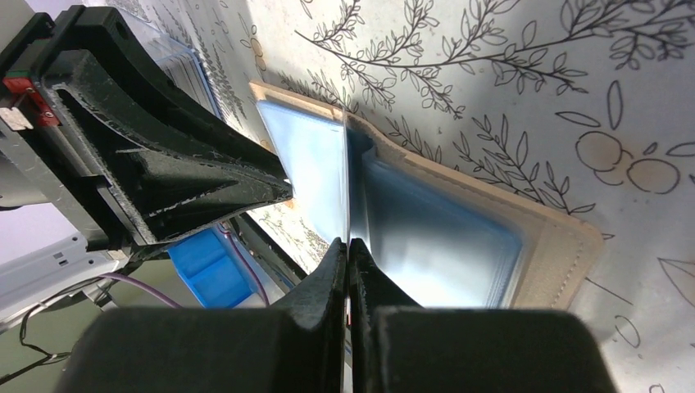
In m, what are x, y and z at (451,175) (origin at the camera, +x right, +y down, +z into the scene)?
(0.033, -0.008, 0.115)

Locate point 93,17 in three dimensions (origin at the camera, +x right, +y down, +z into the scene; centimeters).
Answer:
(-11.0, -7.8, 14.9)

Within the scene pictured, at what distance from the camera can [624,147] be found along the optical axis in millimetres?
71

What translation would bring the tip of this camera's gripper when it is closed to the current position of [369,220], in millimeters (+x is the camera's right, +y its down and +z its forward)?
(9, -9, 10)

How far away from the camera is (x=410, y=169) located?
129 millimetres

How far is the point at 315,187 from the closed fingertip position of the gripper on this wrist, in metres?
0.048

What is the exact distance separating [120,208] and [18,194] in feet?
0.132

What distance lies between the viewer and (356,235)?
17.0 centimetres

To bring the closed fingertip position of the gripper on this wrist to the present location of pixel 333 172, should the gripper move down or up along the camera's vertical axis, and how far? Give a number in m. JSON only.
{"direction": "up", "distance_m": 0.031}

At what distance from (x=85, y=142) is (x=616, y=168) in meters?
0.176

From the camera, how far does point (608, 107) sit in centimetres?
6.9

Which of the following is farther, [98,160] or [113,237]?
[113,237]

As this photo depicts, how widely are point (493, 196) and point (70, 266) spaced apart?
1.622 ft

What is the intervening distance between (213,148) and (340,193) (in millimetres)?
69

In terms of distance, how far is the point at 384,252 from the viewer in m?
0.165

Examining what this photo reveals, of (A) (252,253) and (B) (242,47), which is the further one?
(A) (252,253)

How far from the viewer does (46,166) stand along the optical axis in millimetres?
139

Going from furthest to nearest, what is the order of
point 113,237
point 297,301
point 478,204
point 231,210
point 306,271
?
point 306,271 → point 231,210 → point 113,237 → point 478,204 → point 297,301

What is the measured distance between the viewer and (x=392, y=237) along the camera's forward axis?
0.152m

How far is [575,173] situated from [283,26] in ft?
0.388

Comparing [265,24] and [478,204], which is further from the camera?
[265,24]

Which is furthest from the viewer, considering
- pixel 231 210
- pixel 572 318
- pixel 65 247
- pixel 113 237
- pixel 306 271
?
pixel 65 247

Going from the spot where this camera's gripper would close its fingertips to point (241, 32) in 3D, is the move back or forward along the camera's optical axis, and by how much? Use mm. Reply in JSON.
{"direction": "forward", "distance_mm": 24}

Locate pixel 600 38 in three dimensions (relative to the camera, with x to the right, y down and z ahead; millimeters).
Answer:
(46, -30, 64)

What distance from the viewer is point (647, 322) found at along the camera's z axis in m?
0.089

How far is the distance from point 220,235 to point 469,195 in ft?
2.586

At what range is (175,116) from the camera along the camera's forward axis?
0.179 m
